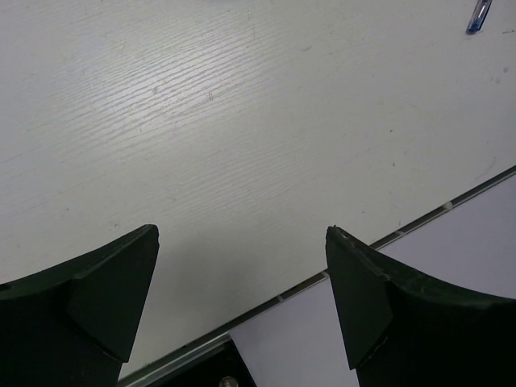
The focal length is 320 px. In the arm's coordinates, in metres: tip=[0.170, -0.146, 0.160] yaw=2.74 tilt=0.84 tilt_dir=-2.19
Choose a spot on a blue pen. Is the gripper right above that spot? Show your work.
Blue pen: at (479, 16)
Where the gripper would land: (209, 203)
Gap right in the image ≈ 0.280 m
Gap up in the image ≈ 0.193 m
Image right, in the arm's axes = (cos(yaw), sin(yaw)) = (cos(2.74), sin(2.74)) = (-0.920, 0.391)
Image up, in the arm's axes = (-sin(yaw), cos(yaw)) = (-0.391, -0.920)
Move = gap right × image right + gap up × image up = 0.280 × (-0.920, 0.391) + 0.193 × (-0.391, -0.920) = (-0.333, -0.068) m
Goal = tip + move = (0.170, -0.146) + (-0.333, -0.068) = (-0.163, -0.214) m
Distance to move = √((-0.333)² + (-0.068)²) = 0.340 m
Lined up (within 0.02 m)? 0.340 ≥ 0.02, so no
